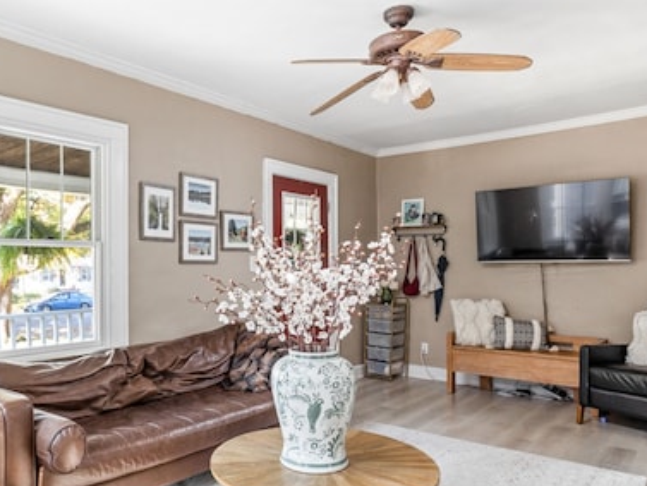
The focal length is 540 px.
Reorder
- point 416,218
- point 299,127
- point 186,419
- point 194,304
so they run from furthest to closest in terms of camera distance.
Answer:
1. point 416,218
2. point 299,127
3. point 194,304
4. point 186,419

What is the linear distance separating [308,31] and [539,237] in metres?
3.30

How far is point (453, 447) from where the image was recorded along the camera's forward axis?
3.83 meters

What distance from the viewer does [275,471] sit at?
6.63 ft

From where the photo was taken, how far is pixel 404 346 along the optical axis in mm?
6215

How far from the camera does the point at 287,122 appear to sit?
5.22 metres

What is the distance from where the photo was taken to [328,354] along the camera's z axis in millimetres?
2093

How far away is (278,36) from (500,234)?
3316 mm

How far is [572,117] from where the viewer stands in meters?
5.51

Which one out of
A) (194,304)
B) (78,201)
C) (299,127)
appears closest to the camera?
(78,201)

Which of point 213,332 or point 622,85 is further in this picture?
point 622,85

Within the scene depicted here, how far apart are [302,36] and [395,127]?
7.92 ft

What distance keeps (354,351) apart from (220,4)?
161 inches

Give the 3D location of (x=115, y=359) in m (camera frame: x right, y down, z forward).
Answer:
(-1.26, 0.71, 3.10)

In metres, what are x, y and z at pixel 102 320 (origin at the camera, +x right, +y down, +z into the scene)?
(-1.50, 0.52, 3.44)

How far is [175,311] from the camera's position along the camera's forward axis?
13.1ft

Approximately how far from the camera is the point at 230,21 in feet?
10.1

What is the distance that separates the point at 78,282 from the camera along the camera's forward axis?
11.1 feet

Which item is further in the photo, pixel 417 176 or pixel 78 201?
pixel 417 176

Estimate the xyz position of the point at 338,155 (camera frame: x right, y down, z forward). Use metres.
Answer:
(0.14, -0.95, 6.01)

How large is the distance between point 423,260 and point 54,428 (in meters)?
4.74

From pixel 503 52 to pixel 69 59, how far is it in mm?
2786
